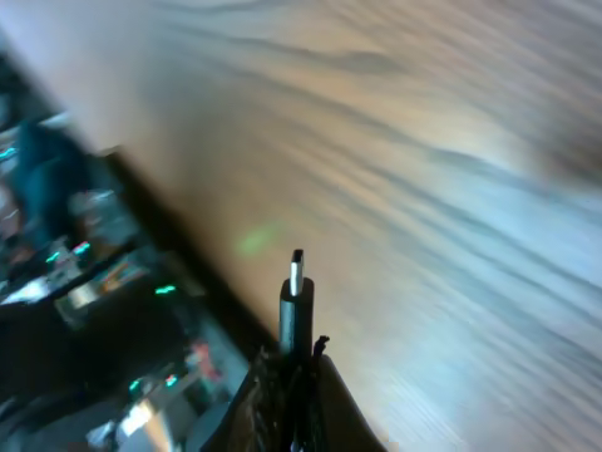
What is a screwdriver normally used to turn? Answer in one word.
Screws
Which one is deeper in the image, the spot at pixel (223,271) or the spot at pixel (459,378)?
spot at pixel (223,271)
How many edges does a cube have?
Twelve edges
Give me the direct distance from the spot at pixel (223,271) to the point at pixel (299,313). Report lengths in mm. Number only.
211
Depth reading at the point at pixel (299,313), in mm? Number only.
87
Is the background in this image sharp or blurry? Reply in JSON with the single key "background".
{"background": "blurry"}
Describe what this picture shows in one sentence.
A thin dark rod with a shiny metallic tip points up from the bottom edge in front of a wood-grain surface, with a dark, blurry jumble of things and small green lights on the left.
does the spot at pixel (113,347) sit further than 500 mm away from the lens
no
